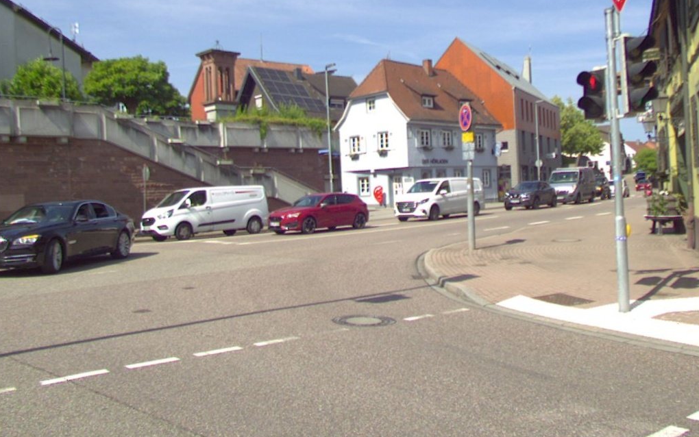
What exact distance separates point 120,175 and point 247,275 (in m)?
17.2

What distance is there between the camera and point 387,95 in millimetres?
45614

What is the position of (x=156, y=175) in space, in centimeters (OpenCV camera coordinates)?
(-846, -182, 2989)

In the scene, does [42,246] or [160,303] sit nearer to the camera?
[160,303]

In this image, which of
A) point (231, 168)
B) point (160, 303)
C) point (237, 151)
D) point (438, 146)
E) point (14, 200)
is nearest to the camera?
point (160, 303)

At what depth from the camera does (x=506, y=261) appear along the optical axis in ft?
46.4

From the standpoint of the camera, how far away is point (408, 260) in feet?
51.4

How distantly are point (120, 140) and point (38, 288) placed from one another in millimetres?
17257

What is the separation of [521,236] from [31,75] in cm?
3203

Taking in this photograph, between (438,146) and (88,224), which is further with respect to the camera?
(438,146)

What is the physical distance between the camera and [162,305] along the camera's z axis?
9.73m

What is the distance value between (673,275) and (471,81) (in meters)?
50.9

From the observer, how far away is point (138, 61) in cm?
3646

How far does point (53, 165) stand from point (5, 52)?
1621 cm

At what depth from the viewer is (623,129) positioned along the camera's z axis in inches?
325

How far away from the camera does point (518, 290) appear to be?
33.5 ft

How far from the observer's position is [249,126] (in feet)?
119

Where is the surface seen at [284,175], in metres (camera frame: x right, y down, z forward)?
(-3.67, -2.36, 38.38)

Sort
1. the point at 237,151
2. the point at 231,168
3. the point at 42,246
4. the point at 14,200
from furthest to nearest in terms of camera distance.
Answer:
1. the point at 237,151
2. the point at 231,168
3. the point at 14,200
4. the point at 42,246

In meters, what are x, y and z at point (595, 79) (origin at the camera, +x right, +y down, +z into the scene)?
(3.02, -1.66, 8.38)

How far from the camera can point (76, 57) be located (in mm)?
44622

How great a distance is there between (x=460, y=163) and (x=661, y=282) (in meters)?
38.9
